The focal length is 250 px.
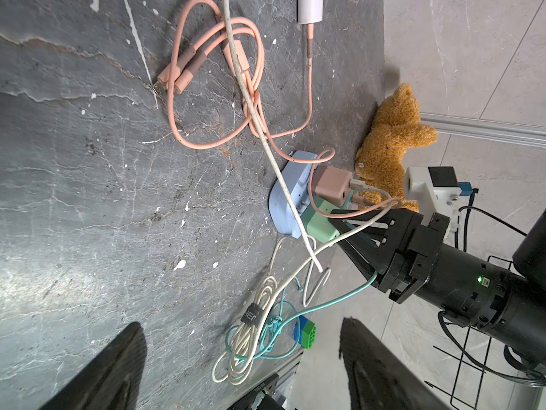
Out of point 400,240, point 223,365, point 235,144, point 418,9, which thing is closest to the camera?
point 235,144

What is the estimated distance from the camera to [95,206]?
138 mm

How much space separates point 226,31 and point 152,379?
0.29 m

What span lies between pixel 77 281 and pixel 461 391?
0.82 meters

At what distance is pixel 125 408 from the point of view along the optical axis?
0.08 m

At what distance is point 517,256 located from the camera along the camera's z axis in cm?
23.9

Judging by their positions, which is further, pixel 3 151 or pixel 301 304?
pixel 301 304

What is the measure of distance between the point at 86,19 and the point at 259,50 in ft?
0.39

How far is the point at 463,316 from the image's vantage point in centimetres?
25.0

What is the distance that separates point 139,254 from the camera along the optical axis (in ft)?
0.58

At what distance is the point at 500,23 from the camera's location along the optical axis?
48.8 centimetres

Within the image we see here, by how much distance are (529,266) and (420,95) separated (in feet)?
2.06

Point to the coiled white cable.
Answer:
(241, 353)

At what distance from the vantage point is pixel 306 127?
0.35 m

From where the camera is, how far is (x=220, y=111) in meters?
0.20

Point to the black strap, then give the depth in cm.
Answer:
(251,314), 33.8 cm

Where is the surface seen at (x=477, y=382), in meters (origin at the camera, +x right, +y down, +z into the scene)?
(0.457, 0.375, 0.638)

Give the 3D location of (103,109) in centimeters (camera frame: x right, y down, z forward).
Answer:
(-9.4, -5.0, 12.6)

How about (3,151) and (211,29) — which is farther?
(211,29)
